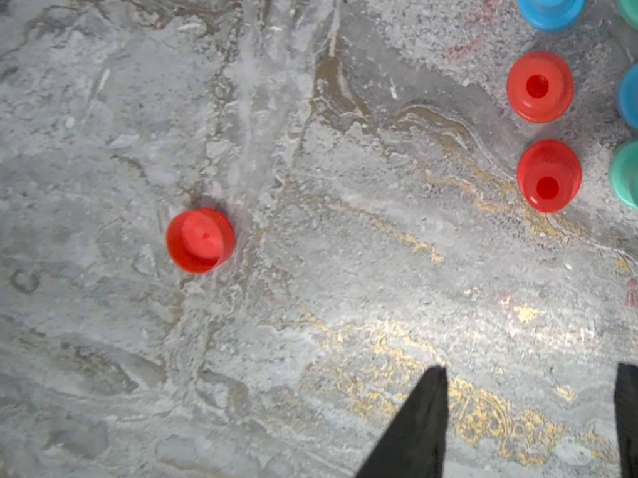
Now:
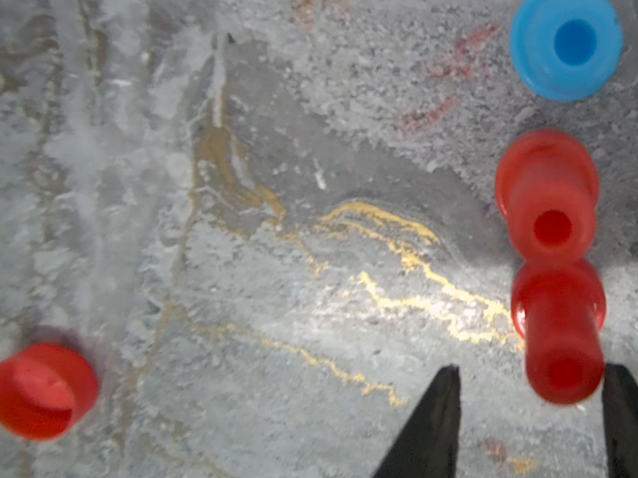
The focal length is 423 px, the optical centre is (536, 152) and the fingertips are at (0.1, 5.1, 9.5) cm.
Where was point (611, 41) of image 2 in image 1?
out of view
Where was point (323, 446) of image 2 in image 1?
[383, 294]
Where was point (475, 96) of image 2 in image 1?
[495, 34]
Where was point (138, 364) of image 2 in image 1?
[263, 226]
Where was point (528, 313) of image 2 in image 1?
[528, 185]
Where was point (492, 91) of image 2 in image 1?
[506, 31]
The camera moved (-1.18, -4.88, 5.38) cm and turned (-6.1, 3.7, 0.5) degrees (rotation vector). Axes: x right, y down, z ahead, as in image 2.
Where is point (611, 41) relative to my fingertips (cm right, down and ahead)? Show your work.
Same point in image 1: out of view, so can't triangulate
Depth by eye ≈ 7.6 cm
Right of the camera ≈ 1.3 cm
Down from the camera ≈ -1.8 cm
Offset = (right, down, depth) - fingertips = (1.3, -1.8, 7.6) - (0.1, 5.1, 9.5) = (1.2, -6.9, -1.9) cm
If I closed now, would that point be between the fingertips? no
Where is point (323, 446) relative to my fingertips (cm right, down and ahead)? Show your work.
Same point in image 1: (383, 294)
Lens distortion: small
Without the rotation = (383, 294) rotated by (6.1, -3.7, -0.5) degrees = (358, 250)
Parallax in y = 250 - 446 = -196 px
Pixels from centre = 250 - 152 = 98 px
Depth = (focal length × move down - pixels from centre × move ahead) / parallax = (423 × (-4.88) - 98 × 5.38) / (-196) = (-2064.24 - 527.24) / (-196) = -2591.48 / (-196) = 13.2 cm
Right of the camera ≈ -6.6 cm
Down from the camera ≈ 8.6 cm
Offset = (right, down, depth) - fingertips = (-6.6, 8.6, 13.2) - (0.1, 5.1, 9.5) = (-6.7, 3.5, 3.7) cm
If I closed now, would that point be between the fingertips? no
